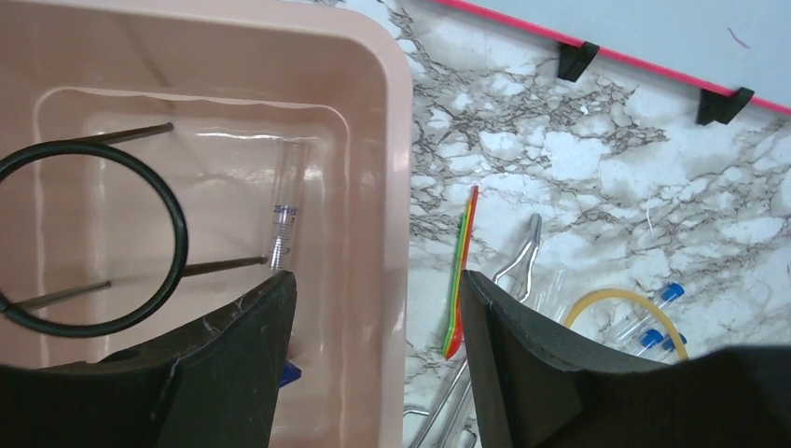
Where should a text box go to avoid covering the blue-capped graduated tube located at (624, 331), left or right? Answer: Left.
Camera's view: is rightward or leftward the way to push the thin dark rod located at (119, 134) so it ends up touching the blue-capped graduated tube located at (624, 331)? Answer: Rightward.
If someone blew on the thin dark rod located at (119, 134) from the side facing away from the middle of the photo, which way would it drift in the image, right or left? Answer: Right.
